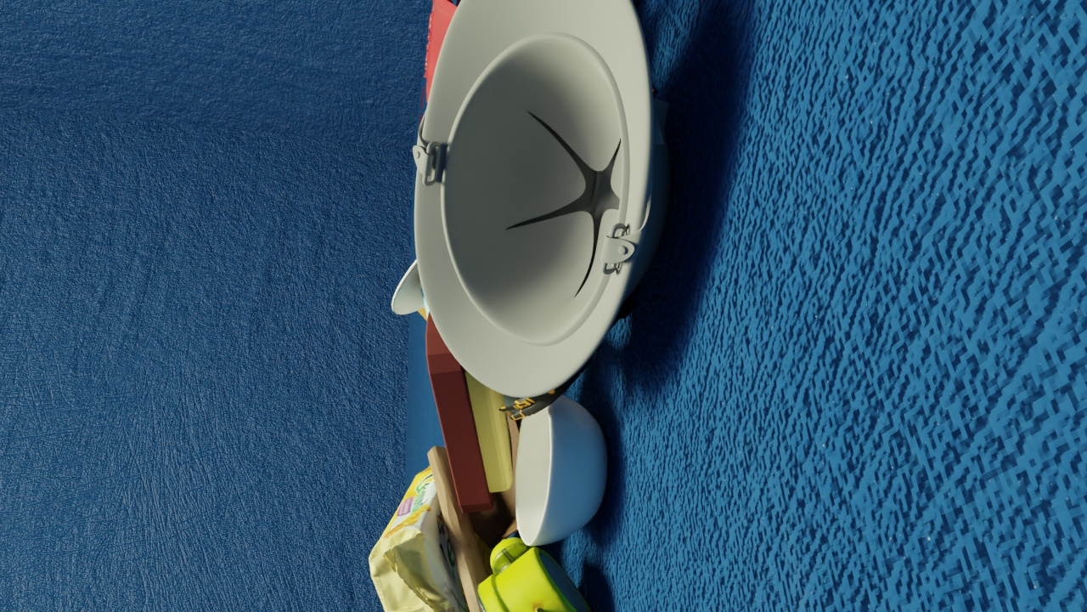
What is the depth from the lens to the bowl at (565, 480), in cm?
58.1
